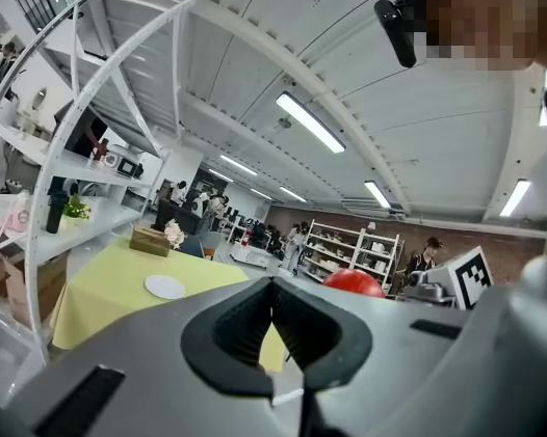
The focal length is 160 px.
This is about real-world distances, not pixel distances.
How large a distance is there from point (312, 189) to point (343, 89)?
398.9 cm

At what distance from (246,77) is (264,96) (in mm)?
400

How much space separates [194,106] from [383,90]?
3183mm

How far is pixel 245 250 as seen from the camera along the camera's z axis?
407.3cm

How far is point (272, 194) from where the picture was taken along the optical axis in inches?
227.56

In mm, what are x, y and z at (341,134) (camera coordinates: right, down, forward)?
(1142, -1374, 2272)

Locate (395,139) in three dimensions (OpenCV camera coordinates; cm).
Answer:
(183.5, -113.0, 183.1)

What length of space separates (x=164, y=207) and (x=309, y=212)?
5.447m

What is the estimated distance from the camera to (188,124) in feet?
12.155

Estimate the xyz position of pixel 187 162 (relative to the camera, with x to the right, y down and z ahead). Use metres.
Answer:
(-3.244, -2.079, 5.223)

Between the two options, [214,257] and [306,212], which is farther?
[306,212]

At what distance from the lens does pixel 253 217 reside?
587.1 centimetres

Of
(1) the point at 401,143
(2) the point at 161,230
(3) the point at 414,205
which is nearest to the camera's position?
(2) the point at 161,230

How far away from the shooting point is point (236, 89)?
6.598 ft

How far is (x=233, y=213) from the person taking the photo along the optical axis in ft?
17.551

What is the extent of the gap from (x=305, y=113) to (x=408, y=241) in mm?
4288

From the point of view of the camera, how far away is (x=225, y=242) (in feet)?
18.091

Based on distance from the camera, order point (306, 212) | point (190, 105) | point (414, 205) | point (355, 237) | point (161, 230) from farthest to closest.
point (306, 212), point (355, 237), point (414, 205), point (190, 105), point (161, 230)

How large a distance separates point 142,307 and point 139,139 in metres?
1.668

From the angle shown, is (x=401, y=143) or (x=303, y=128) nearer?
(x=401, y=143)

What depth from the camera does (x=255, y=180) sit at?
5.387 m

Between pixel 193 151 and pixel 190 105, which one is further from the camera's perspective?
pixel 193 151

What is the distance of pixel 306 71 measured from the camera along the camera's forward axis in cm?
130.0
